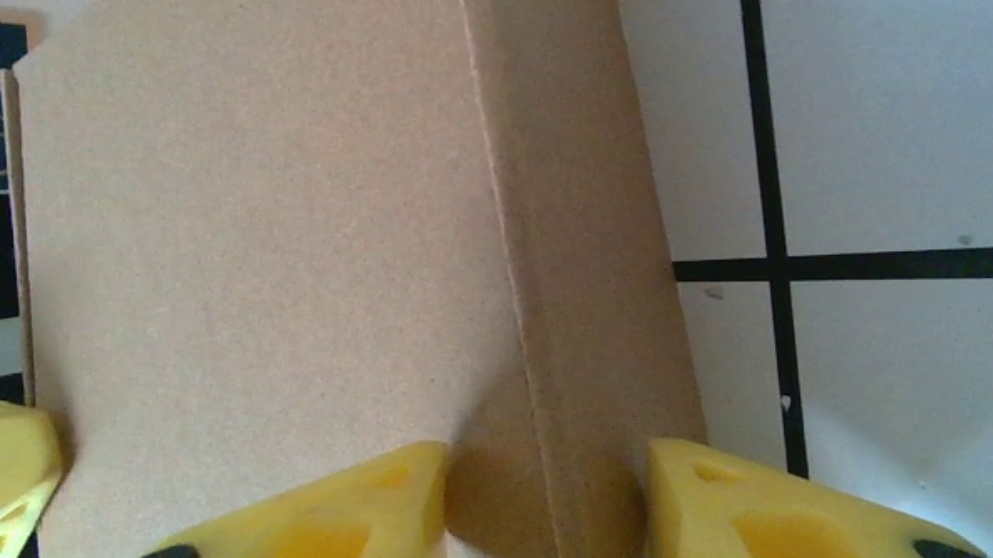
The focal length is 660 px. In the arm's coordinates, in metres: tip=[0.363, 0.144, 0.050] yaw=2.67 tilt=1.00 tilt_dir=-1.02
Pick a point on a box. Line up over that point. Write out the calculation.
Box: at (337, 191)
Spot straight below the gripper: (550, 475)
Gap right in the picture ≈ -0.031 m
Gap up in the picture ≈ 0.041 m
Picture right, in the arm's axes = (cos(yaw), sin(yaw)) = (cos(2.67), sin(2.67)) = (-0.891, 0.454)
Picture up, in the arm's axes = (-sin(yaw), cos(yaw)) = (-0.454, -0.891)
Move = gap right × picture right + gap up × picture up = -0.031 × (-0.891, 0.454) + 0.041 × (-0.454, -0.891) = (0.009, -0.051) m
Goal = tip + move = (0.363, 0.144) + (0.009, -0.051) = (0.372, 0.093) m
Distance to move = √(0.009² + (-0.051)²) = 0.052 m
Lined up already (within 0.02 m)? 0.052 ≥ 0.02, so no
